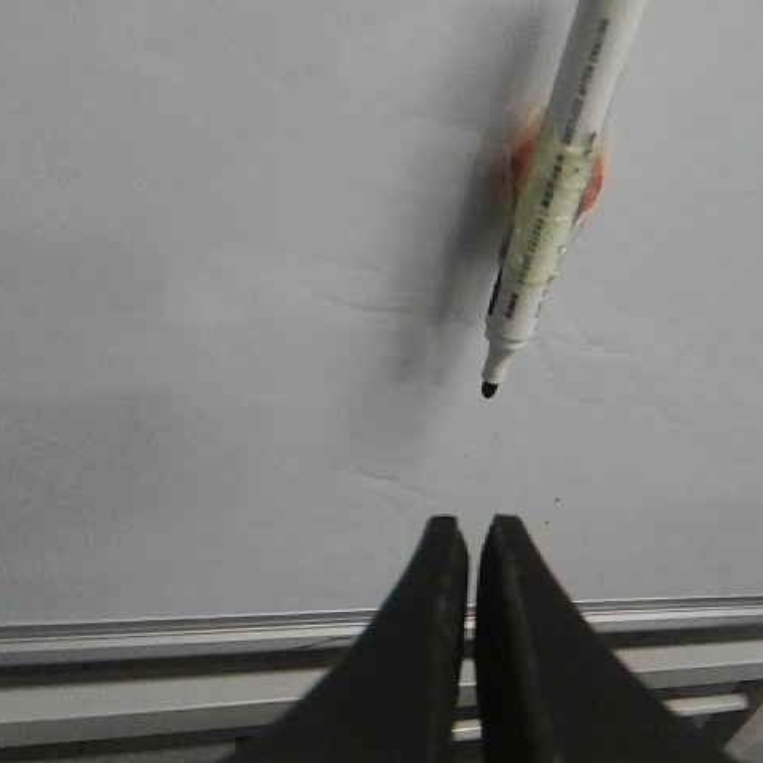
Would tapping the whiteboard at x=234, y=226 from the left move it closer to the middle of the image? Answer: yes
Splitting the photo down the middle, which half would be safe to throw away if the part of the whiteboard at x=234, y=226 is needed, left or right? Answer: right
